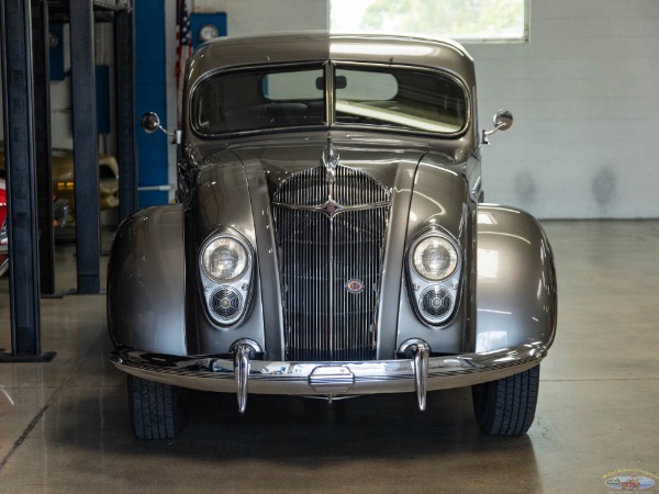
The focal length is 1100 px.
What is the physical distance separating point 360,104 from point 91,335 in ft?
8.48

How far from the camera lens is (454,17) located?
14.1 meters

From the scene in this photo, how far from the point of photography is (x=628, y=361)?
6457 millimetres

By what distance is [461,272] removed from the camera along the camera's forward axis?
14.9 ft

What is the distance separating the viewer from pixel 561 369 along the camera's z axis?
20.7ft

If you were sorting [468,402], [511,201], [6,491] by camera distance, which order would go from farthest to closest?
[511,201] → [468,402] → [6,491]

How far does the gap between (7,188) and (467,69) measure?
275cm

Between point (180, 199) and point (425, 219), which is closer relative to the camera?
point (425, 219)

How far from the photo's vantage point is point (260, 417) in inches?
209

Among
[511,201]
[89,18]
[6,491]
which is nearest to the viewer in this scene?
[6,491]

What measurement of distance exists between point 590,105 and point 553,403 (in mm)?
9194

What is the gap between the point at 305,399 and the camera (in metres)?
5.62

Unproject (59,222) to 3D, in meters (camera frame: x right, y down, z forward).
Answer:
(-2.56, -0.24, 10.47)

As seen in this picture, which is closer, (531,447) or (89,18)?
(531,447)

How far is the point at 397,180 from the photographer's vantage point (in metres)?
4.80

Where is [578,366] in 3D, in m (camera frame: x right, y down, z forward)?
(1.44, 0.69, 6.37)

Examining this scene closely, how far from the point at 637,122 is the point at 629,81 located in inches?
20.8

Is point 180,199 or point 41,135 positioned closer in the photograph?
point 180,199

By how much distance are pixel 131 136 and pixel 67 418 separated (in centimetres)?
532

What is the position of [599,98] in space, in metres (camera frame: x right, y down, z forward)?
(3.46, -1.91, 14.12)

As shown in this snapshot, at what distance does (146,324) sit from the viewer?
4.60 meters

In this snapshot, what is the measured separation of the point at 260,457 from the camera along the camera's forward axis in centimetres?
472

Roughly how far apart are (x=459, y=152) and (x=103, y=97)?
909 centimetres
